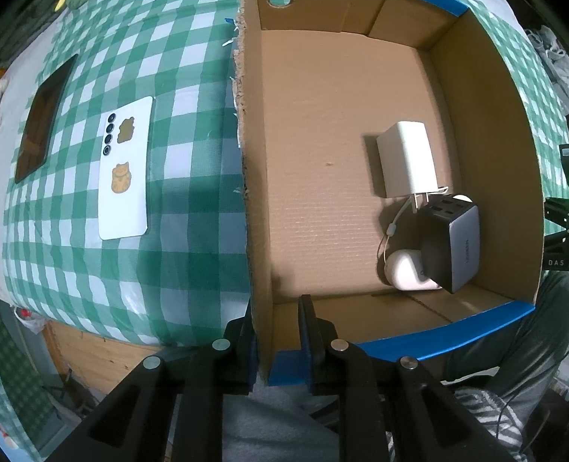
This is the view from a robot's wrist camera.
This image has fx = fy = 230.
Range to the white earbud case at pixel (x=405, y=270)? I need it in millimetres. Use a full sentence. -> In this image, the depth of the white earbud case at pixel (x=405, y=270) is roughly 173 mm.
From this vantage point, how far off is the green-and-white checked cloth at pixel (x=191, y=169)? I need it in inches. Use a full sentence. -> Seen from the camera, the green-and-white checked cloth at pixel (x=191, y=169) lies at a depth of 7.7 in.
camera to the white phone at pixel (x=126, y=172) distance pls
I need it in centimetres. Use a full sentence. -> Measured from the camera, the white phone at pixel (x=126, y=172) is 19.5 cm away.
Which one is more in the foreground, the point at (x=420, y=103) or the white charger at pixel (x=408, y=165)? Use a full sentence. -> Between the point at (x=420, y=103) and the white charger at pixel (x=408, y=165), the one closer to the camera is the white charger at pixel (x=408, y=165).
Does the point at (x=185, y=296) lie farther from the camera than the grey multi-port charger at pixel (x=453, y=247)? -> Yes.
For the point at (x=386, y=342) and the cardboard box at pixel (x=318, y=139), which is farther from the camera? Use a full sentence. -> Comparing the point at (x=386, y=342) with the cardboard box at pixel (x=318, y=139), the object at greater depth is the cardboard box at pixel (x=318, y=139).
